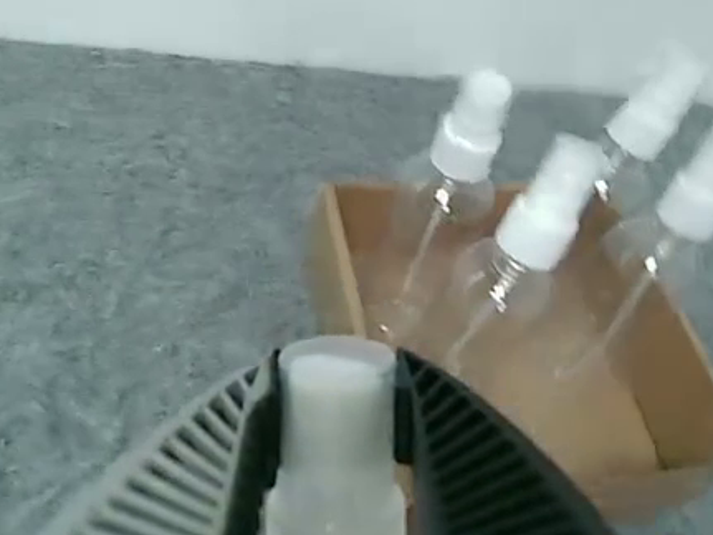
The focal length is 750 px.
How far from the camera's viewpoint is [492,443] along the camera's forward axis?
102 mm

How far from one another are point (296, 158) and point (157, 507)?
383mm

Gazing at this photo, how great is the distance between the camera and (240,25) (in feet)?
1.742

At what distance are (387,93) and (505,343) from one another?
20.2 cm

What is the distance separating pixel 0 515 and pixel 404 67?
0.410 m

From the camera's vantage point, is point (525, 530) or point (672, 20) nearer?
point (525, 530)

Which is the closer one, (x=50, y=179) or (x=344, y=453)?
(x=344, y=453)

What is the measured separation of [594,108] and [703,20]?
0.102 metres

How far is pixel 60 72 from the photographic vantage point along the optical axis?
0.471 m

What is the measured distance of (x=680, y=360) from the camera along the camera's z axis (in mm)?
378

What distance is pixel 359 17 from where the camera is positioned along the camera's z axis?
0.539 meters

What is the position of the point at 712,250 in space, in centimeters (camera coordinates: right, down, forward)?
(22.9, -1.1, 47.2)

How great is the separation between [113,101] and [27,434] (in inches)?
8.79

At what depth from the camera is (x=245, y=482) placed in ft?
0.326

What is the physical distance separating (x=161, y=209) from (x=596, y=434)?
26.3cm

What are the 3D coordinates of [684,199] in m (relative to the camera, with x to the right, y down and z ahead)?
(0.163, -0.034, 0.365)

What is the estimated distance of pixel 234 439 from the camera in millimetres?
105

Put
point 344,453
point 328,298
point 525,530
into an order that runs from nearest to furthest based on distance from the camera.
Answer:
point 525,530 → point 344,453 → point 328,298

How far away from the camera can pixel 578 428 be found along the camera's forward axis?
0.386 meters

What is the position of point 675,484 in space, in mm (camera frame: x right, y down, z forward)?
(144, 97, 332)

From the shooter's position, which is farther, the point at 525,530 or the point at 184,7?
the point at 184,7

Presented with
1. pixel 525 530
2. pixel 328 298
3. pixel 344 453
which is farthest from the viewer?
pixel 328 298

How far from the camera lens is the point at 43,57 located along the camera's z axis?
475mm
